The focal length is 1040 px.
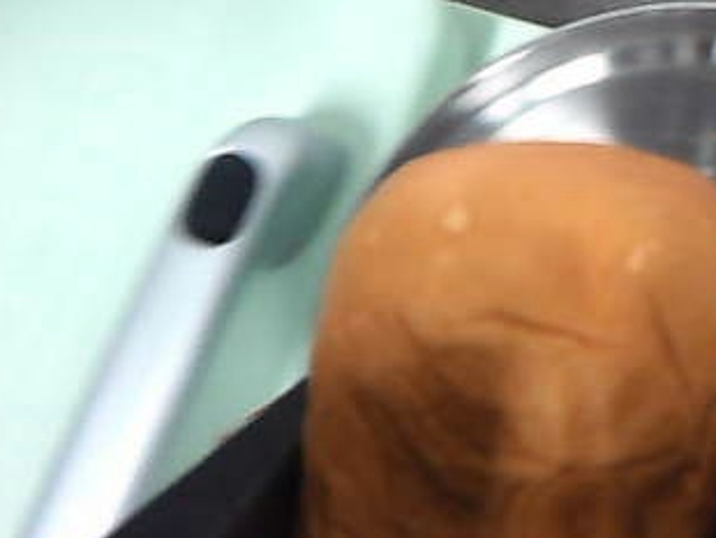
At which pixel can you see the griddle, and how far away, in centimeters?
[49,280], 29.8 centimeters

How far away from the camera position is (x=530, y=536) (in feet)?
0.284

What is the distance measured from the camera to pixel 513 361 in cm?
8.6

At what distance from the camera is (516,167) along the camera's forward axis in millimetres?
97

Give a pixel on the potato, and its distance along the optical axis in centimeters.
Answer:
(532, 407), 8.6 centimeters

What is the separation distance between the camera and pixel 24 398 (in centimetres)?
29.3

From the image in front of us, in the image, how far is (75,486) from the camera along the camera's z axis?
0.245 metres

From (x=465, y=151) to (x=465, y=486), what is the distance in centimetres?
3.3

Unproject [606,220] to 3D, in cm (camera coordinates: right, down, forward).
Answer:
(2.2, -0.4, 9.2)

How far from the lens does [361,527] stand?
0.092 meters

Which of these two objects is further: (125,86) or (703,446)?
(125,86)

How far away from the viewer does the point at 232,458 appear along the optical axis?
10.5 cm

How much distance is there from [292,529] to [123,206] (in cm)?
20.1

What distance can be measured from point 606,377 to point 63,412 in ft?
0.734

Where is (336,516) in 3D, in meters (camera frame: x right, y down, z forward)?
(-0.002, 0.021, 0.095)

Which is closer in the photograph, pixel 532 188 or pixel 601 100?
pixel 532 188

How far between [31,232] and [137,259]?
1.38 inches

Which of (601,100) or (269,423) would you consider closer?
(269,423)

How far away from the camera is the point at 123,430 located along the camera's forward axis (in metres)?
0.246
